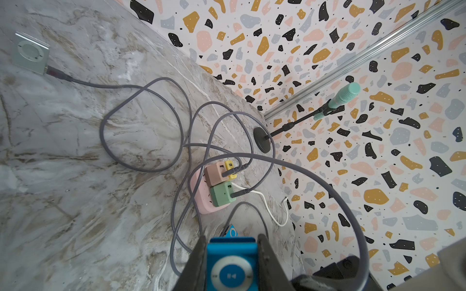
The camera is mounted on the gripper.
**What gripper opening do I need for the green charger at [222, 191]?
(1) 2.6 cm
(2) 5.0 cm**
2

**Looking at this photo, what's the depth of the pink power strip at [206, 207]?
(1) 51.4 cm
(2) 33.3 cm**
2

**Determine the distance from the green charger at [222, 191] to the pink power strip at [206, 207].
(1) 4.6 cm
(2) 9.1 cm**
1

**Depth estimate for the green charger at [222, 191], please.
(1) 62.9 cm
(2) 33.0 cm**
2

